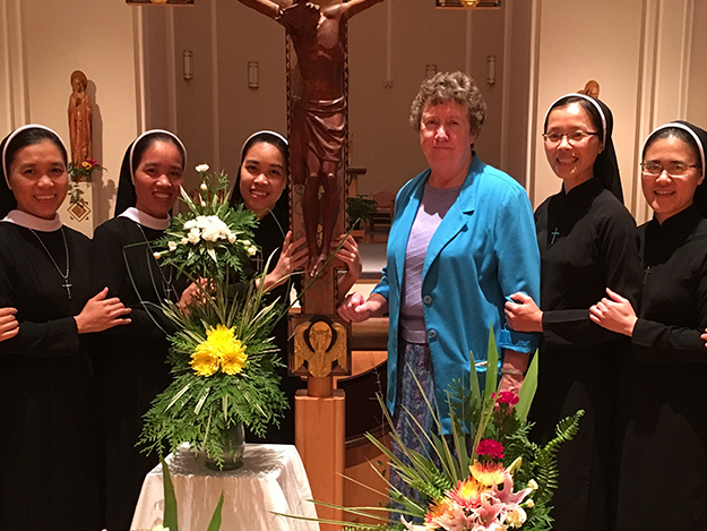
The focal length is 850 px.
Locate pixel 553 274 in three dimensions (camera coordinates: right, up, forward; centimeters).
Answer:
(64, -3, 271)

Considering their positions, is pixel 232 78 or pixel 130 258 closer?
pixel 130 258

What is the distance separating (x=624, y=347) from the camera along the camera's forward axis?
2692 mm

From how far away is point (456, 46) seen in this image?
613 inches

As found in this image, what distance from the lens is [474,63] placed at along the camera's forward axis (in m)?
15.4

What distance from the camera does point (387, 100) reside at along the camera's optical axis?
1574 cm

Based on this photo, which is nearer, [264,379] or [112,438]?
[264,379]

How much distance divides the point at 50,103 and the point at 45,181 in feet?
28.2

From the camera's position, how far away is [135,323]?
2884 mm

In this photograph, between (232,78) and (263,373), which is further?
(232,78)

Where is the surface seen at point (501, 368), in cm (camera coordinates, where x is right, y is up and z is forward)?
(47, -33, 269)

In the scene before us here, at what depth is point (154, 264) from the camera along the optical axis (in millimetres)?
2973

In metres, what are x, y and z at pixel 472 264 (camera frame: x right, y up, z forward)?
(0.37, 0.00, 2.62)

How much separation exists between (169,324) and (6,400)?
0.57 m

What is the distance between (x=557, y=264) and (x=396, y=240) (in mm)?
521

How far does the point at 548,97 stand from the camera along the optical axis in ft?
35.8

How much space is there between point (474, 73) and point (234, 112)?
4.42 meters

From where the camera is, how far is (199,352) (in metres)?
2.47

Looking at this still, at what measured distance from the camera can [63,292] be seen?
9.34 ft

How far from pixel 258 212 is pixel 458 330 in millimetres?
976

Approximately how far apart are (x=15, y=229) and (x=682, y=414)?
2.21 meters

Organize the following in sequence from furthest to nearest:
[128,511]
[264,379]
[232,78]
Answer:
1. [232,78]
2. [128,511]
3. [264,379]

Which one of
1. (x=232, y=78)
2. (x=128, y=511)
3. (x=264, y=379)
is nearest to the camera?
(x=264, y=379)
